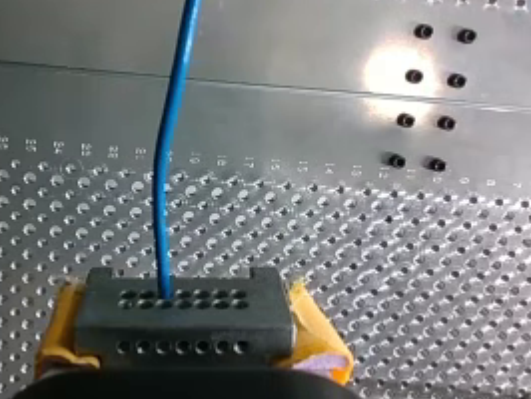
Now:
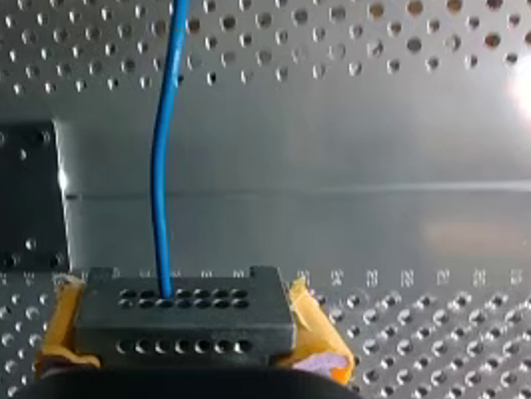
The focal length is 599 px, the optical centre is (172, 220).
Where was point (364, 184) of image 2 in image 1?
[84, 65]
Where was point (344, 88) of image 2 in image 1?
out of view
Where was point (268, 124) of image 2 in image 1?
[4, 1]
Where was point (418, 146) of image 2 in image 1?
[127, 37]
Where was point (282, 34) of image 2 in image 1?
out of view
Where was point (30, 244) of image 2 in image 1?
out of view
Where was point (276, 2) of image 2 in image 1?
out of view
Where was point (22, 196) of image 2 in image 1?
out of view
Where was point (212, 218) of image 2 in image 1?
out of view
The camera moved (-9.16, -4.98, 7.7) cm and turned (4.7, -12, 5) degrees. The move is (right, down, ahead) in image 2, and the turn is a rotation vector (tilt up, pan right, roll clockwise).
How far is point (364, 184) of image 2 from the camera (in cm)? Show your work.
Match in image 1: (84, 65)
Lens distortion: small
Corrected for the turn = (84, 65) rotated by (-4.7, 12, -5) degrees = (200, 120)
Shift in x = 200 - 364 = -164 px
Pixels from centre = 200 - 172 = 28 px
Depth = (focal length * move right - pixels from centre * move ahead) / shift = (599 * (-9.16) - 28 * 7.7) / (-164) = (-5486.84 - 215.6) / (-164) = -5702.44 / (-164) = 34.8 cm
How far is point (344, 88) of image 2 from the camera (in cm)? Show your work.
Match in image 1: out of view, so can't triangulate
Depth by eye ≈ 34.1 cm
